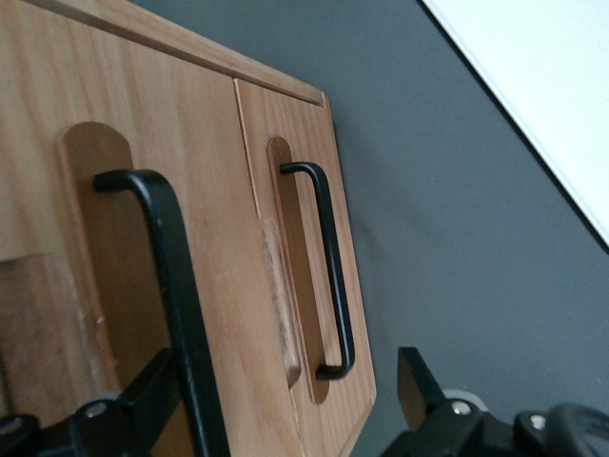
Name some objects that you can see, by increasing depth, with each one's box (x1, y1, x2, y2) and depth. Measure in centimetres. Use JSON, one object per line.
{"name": "wooden cabinet", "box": [0, 0, 375, 456], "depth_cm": 13.2}
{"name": "white panel", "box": [423, 0, 609, 245], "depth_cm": 30.3}

